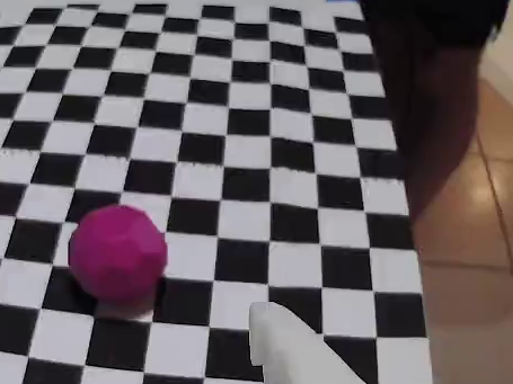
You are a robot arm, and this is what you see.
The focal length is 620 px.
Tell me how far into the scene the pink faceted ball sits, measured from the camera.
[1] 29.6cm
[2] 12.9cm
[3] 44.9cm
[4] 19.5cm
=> 4
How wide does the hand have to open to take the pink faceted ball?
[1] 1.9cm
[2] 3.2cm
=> 2
